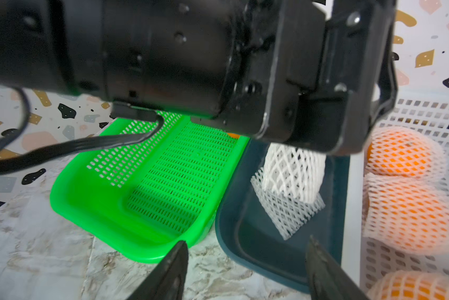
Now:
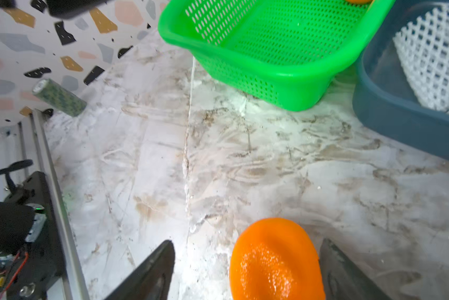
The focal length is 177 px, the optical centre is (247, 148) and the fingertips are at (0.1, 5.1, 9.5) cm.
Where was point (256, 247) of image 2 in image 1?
out of view
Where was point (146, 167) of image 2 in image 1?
out of view
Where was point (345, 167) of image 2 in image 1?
out of view
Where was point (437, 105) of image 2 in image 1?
[285, 233]
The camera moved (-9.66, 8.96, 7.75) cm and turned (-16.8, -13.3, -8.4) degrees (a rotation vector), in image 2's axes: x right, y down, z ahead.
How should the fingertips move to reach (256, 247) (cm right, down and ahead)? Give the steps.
Match in image 1: out of view, so can't triangulate
Depth ≈ 14.0 cm
Right of the camera ≈ 0.7 cm
Down from the camera ≈ 7.3 cm
Offset = (right, down, depth) - fingertips = (0.7, 7.3, 14.0) - (0.1, 5.1, 9.5) = (0.6, 2.2, 4.5) cm
Is that point where the fingertips would close? no
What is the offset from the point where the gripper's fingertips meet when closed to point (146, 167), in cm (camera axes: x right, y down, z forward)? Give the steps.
Match in image 1: out of view, so can't triangulate
Depth ≈ 26.7 cm
Right of the camera ≈ -15.1 cm
Down from the camera ≈ 2.7 cm
Offset = (right, down, depth) - fingertips = (-15.1, 2.7, 26.7) - (0.1, 5.1, 9.5) = (-15.2, -2.4, 17.2) cm
Is that point where the fingertips would close? no
